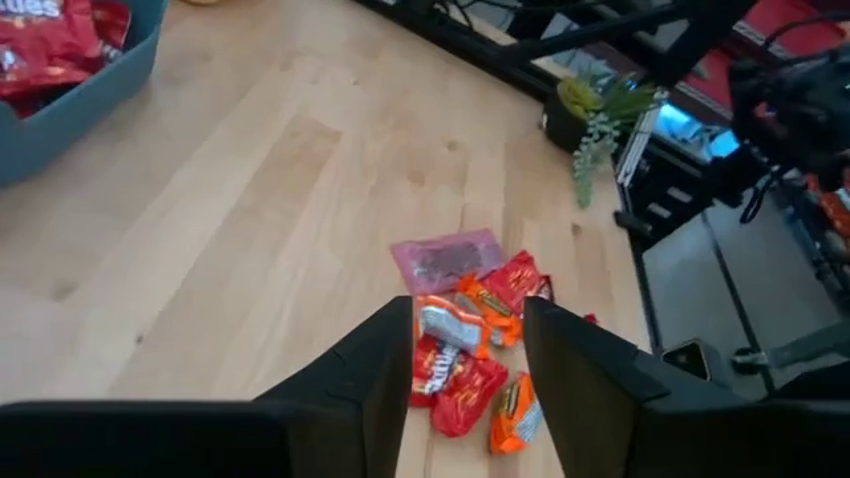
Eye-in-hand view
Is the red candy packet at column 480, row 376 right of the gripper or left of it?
Pretty sure it's right.
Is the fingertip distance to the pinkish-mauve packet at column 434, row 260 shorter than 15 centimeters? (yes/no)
No.
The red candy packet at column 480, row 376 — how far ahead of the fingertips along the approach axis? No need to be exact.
17 centimeters ahead.
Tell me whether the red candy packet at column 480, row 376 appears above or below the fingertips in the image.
In the image, the red candy packet at column 480, row 376 is below the fingertips.
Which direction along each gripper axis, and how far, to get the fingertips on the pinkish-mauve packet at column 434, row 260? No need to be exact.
You'd move 1 centimeter to the left, 9 centimeters down and 26 centimeters forward.
